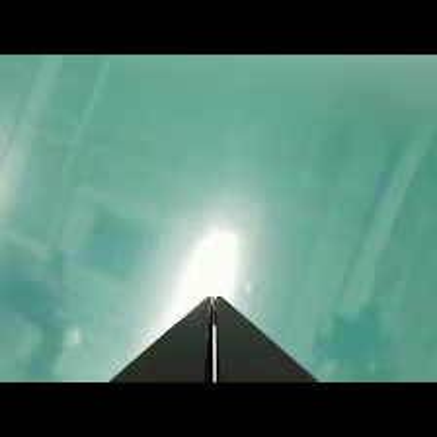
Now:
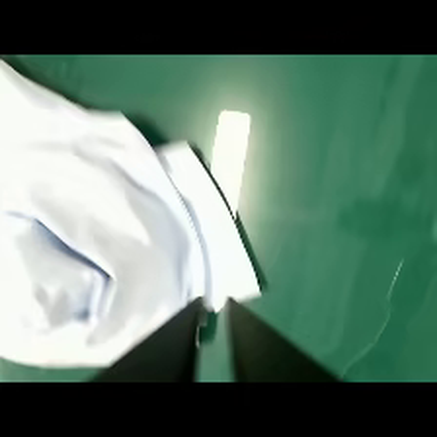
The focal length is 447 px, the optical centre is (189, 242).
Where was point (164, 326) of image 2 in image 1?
on the gripper
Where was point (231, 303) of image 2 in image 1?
on the gripper
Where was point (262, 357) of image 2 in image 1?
on the gripper
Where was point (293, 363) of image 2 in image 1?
on the gripper
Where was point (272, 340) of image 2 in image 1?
on the gripper
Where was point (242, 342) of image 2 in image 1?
on the gripper
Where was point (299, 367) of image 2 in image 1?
on the gripper
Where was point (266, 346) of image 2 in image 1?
on the gripper
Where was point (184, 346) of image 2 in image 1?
on the gripper
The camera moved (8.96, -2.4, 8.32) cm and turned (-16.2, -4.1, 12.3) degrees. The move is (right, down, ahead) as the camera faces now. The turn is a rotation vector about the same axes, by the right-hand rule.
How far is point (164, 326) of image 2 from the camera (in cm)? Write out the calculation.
Match in image 1: it moves with the camera, so can't triangulate
Depth ≈ 13.7 cm
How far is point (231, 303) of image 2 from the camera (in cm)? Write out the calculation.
Match in image 1: it moves with the camera, so can't triangulate
Depth ≈ 15.9 cm
